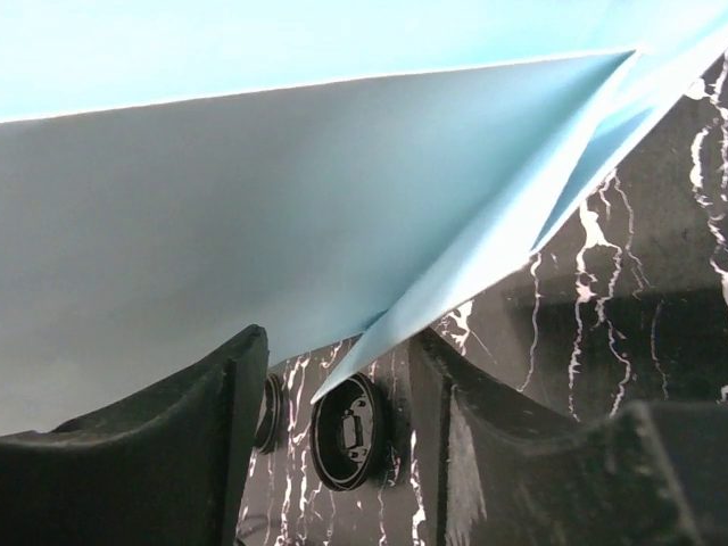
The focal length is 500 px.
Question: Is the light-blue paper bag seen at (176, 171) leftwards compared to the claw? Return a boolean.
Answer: True

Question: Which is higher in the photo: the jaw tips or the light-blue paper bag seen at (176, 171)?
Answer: The light-blue paper bag seen at (176, 171)

